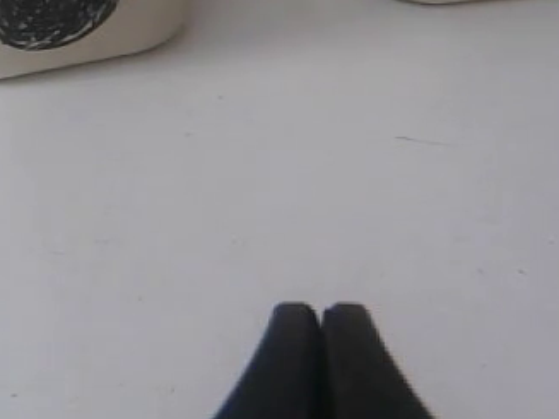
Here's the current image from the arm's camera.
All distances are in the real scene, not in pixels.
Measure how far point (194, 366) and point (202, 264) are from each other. The distance is about 5 centimeters.
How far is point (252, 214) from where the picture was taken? 37 centimeters.
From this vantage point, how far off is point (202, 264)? Around 34 centimeters.
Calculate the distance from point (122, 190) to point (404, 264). 13 centimeters or so.
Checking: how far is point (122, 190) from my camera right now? About 37 centimeters.
